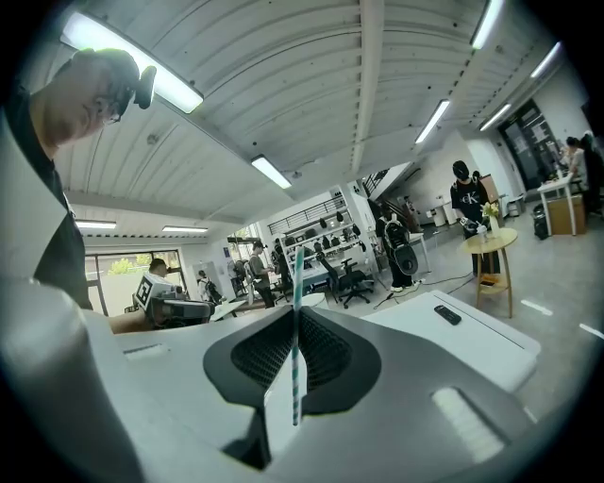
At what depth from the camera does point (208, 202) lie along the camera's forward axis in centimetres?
288.3

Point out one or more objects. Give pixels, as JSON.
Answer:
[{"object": "striped straw", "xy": [296, 330]}]

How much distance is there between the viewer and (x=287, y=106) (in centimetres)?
136.9

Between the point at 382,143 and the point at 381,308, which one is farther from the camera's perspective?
the point at 382,143

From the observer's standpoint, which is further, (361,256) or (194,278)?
(194,278)

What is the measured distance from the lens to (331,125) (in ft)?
6.268

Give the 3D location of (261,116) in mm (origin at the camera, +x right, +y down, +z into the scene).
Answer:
(-461, -1501, 1416)

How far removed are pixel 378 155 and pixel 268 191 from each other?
3.064 meters

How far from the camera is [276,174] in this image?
7.287ft

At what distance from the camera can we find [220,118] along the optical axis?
121.6cm

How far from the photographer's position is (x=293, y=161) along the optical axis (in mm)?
2625

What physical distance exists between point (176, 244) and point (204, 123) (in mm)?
4449

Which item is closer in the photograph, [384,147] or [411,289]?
[411,289]

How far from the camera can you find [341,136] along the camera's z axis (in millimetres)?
2208

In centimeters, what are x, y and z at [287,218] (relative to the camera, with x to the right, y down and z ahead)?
(-40.2, -66.7, 468.8)

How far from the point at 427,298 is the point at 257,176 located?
9.980 feet

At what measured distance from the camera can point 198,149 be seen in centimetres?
149.0

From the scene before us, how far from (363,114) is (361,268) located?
2.671 meters
